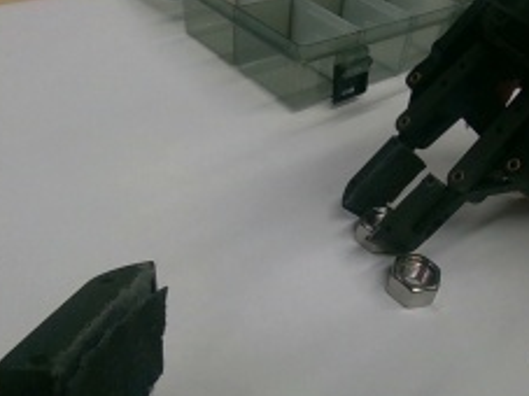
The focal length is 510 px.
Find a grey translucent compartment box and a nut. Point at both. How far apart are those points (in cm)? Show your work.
Grey translucent compartment box: pixel (308, 64), depth ≈ 29.1 cm
Nut: pixel (411, 285), depth ≈ 22.1 cm
Gap across the image ≈ 13.2 cm
Depth gap = 29.1 − 22.1 = 7.0 cm
Distance = √(gap across the image² + depth gap²) = √(13.2² + 7.0²) = 14.9 cm
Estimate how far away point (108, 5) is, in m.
0.38
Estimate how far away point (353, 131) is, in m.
0.31
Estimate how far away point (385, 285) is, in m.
0.23
